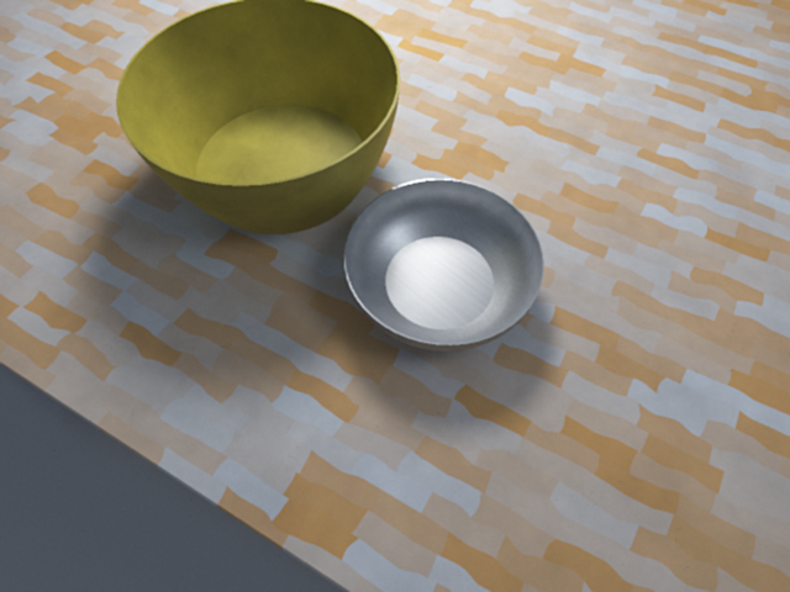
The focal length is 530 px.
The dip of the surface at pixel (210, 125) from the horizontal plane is 64 degrees.
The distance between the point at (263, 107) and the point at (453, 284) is 320 mm.
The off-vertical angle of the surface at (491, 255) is 63 degrees.
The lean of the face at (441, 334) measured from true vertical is 63 degrees.
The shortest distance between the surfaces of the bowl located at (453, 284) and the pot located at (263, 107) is 20 mm.
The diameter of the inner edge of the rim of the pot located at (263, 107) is 253 mm.
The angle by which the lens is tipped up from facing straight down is 30 degrees.
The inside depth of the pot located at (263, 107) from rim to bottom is 109 mm.
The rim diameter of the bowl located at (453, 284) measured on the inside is 176 mm.
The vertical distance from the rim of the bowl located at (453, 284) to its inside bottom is 46 mm.
